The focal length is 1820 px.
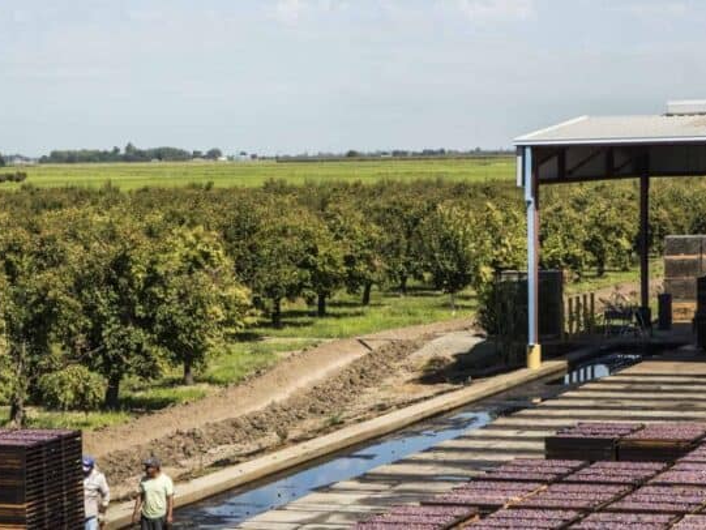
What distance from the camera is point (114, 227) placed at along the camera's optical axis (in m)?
44.8

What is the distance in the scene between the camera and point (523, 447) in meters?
29.1

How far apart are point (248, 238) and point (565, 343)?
1970cm

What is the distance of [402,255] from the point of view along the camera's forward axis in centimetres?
6951

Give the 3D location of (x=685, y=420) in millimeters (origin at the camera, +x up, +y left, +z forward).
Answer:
(-2669, -5690, 31453)

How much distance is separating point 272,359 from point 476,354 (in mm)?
6024

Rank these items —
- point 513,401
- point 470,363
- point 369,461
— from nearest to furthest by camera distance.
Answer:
point 369,461 → point 513,401 → point 470,363

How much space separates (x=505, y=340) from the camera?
41.6 m

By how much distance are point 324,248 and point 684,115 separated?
1940 centimetres

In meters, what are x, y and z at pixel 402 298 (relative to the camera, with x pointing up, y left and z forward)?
(-1.27, -1.89, 69.89)

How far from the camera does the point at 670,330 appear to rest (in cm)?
4631

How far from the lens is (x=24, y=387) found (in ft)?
116

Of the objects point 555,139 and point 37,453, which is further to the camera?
point 555,139

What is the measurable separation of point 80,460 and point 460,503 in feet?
19.3

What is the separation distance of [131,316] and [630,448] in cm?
1867

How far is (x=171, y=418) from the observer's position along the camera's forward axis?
35.5 m

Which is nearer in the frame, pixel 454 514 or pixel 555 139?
pixel 454 514

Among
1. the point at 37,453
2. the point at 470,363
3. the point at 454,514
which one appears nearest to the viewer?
the point at 454,514

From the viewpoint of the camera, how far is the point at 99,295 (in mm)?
37937

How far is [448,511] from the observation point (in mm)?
16441

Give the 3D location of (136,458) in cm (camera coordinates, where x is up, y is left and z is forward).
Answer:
(-318, 355, 2977)

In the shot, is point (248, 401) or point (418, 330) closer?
point (248, 401)

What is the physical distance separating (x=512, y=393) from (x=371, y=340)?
49.7 feet
